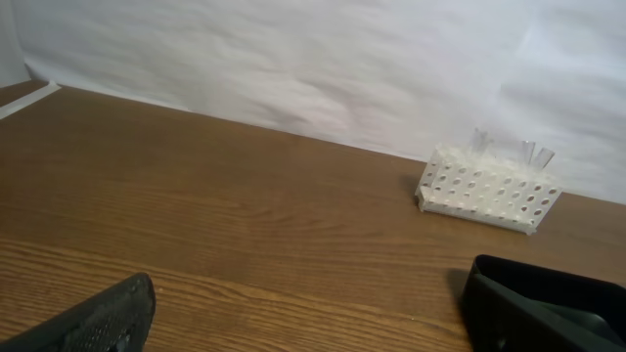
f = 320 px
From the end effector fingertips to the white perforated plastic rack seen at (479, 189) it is 17in.
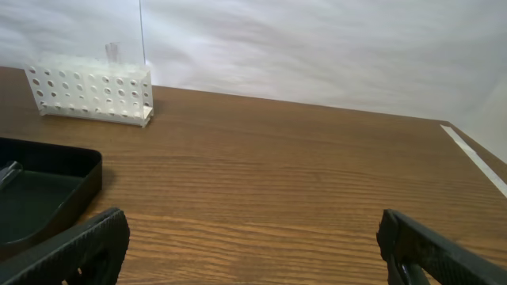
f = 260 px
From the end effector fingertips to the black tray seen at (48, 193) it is 12in.
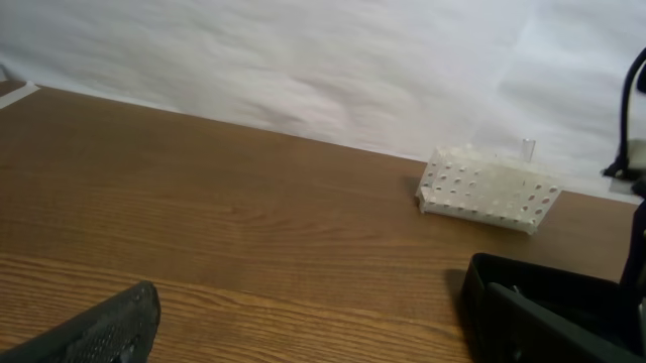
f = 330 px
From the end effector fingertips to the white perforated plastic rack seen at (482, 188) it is 17in.
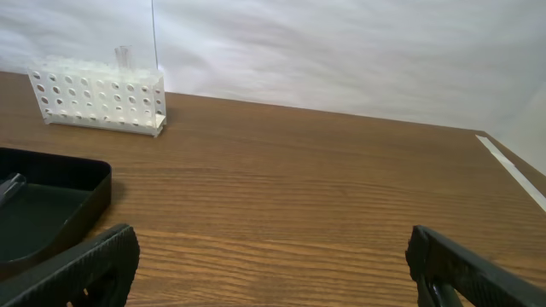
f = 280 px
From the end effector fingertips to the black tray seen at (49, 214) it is 12in.
